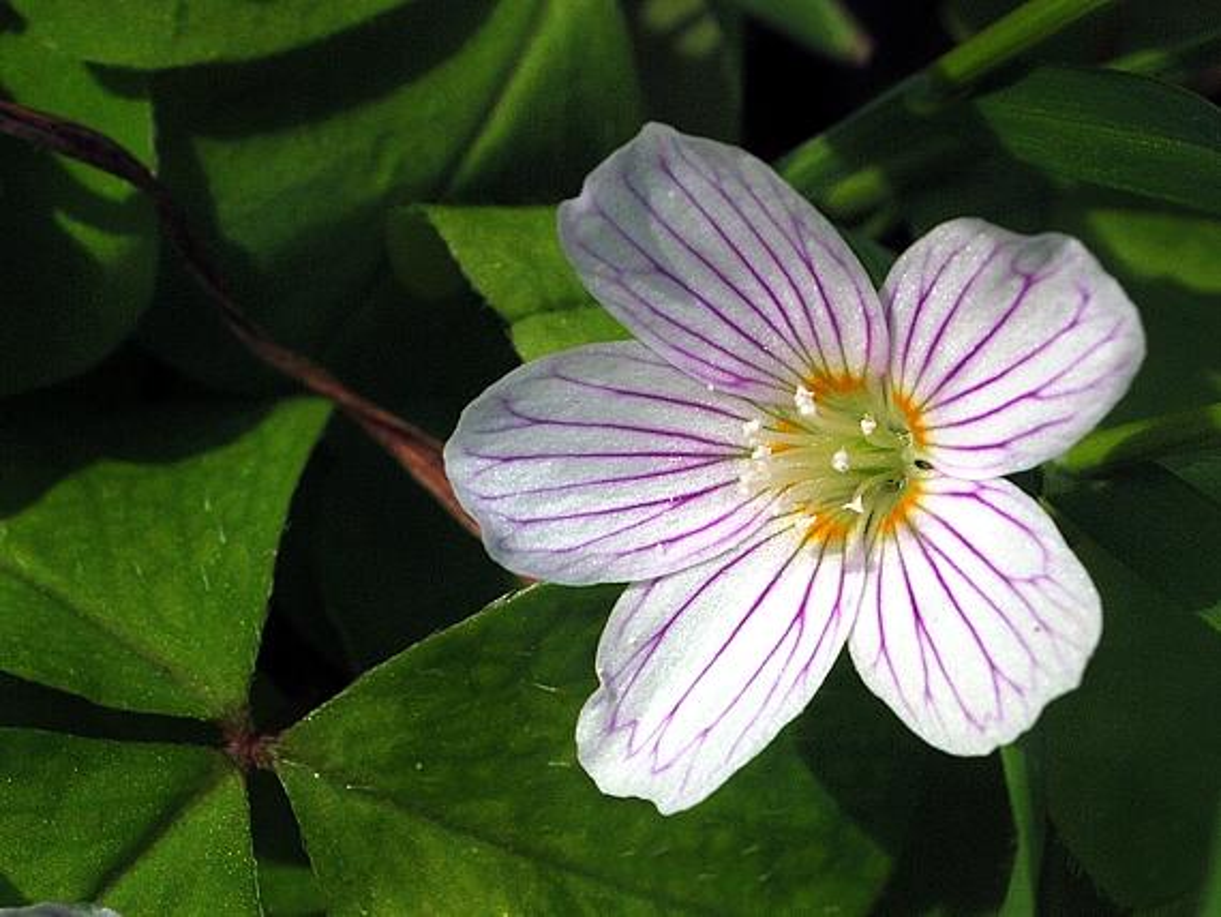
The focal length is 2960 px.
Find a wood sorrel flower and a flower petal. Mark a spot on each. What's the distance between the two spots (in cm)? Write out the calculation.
Wood sorrel flower: pixel (800, 468), depth ≈ 10.5 cm
Flower petal: pixel (605, 465), depth ≈ 10.1 cm
Difference in the image plane ≈ 0.7 cm
Depth difference = 10.5 - 10.1 = 0.4 cm
Total distance = sqrt(difference in the image plane^2 + depth difference^2) = sqrt(0.7^2 + 0.4^2) = 0.8 cm
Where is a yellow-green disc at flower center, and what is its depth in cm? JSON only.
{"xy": [838, 457], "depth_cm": 10.5}
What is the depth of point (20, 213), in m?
0.12
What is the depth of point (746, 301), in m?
0.10
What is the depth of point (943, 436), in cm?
10.0
